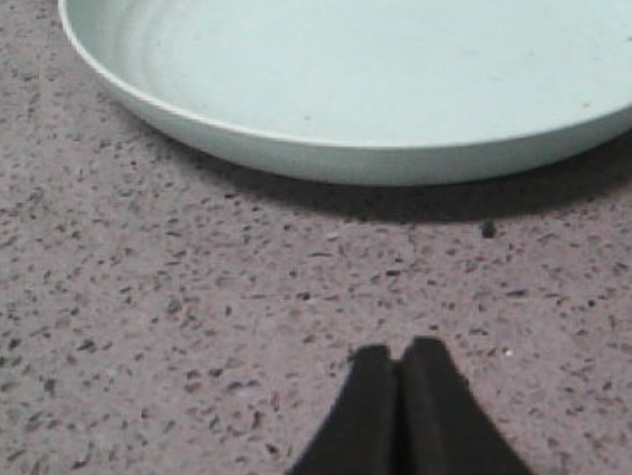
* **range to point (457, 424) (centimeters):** 9.0
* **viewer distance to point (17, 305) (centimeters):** 19.0
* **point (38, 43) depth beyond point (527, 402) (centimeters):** 11.9
